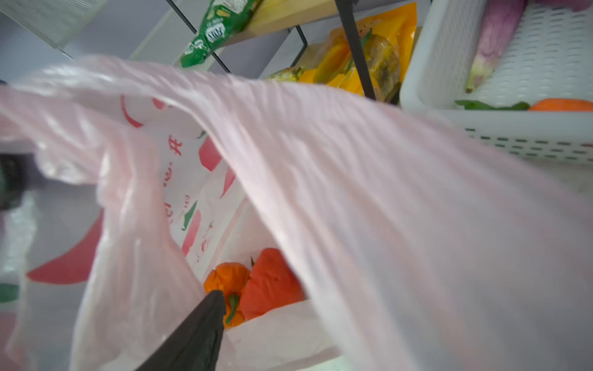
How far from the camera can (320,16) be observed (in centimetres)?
19.6

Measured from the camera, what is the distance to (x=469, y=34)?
25.4cm

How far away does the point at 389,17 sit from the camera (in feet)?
0.928

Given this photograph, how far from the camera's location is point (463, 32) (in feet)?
0.797

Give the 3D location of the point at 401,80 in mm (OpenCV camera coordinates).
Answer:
(157, -133, 298)

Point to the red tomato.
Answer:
(272, 282)

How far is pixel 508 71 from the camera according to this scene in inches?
9.41

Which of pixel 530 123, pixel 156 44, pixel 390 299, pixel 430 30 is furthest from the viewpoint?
pixel 156 44

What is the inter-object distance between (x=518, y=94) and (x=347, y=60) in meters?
0.197

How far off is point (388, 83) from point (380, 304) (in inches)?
11.05

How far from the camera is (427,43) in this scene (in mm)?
196

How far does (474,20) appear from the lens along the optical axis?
0.847 feet

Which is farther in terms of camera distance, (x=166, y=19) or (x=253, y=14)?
(x=166, y=19)

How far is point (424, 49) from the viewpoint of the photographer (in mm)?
194

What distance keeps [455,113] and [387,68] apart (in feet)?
0.506

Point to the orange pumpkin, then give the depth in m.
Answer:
(226, 277), 0.266 m

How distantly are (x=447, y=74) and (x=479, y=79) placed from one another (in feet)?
0.175

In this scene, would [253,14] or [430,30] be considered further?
[253,14]

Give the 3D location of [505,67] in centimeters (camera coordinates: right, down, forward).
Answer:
(24.9, -12.3, 24.2)
